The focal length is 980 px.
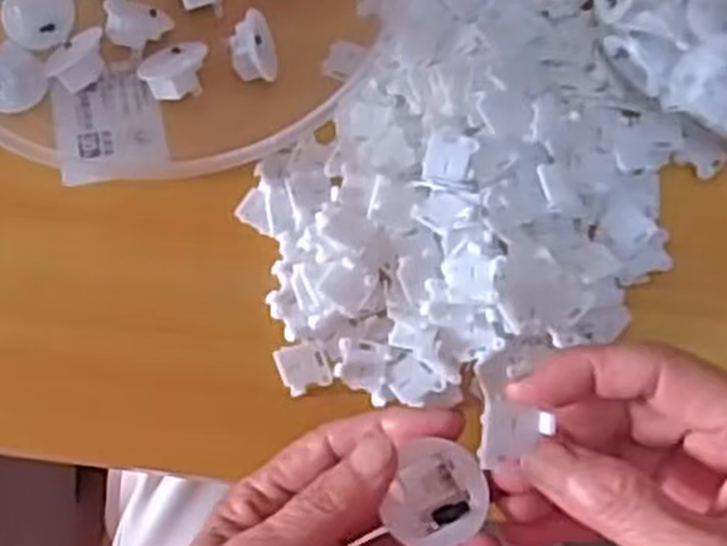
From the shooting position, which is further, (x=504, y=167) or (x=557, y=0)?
(x=557, y=0)

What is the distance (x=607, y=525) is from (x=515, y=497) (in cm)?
3.3

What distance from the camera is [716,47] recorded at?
427mm

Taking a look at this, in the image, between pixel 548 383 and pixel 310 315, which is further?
pixel 310 315

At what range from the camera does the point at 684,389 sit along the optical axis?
0.284 m

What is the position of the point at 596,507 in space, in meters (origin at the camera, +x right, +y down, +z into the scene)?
(0.062, 0.064, 0.279)

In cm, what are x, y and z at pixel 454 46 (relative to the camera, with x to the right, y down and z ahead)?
(4.0, -10.3, 45.0)

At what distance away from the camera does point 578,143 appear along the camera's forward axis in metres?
0.449

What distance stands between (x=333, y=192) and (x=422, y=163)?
0.041 m

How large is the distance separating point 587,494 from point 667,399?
3.5cm

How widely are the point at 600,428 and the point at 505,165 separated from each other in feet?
0.517

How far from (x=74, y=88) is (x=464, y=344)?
0.207m

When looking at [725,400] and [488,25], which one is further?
[488,25]

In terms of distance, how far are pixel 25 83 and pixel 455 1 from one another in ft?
0.669

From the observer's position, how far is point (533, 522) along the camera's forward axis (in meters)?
0.303

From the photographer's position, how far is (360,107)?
0.449 m

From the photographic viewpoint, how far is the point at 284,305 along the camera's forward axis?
42.0cm

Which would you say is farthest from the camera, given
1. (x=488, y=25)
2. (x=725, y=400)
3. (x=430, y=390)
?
(x=488, y=25)

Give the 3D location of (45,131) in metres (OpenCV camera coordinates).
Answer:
(-0.147, -0.065, 0.438)

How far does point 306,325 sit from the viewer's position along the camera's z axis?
415mm

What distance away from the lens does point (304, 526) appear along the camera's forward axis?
0.286m

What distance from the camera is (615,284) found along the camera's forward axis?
434 mm

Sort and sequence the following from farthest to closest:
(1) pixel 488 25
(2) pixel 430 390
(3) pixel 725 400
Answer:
(1) pixel 488 25 > (2) pixel 430 390 > (3) pixel 725 400
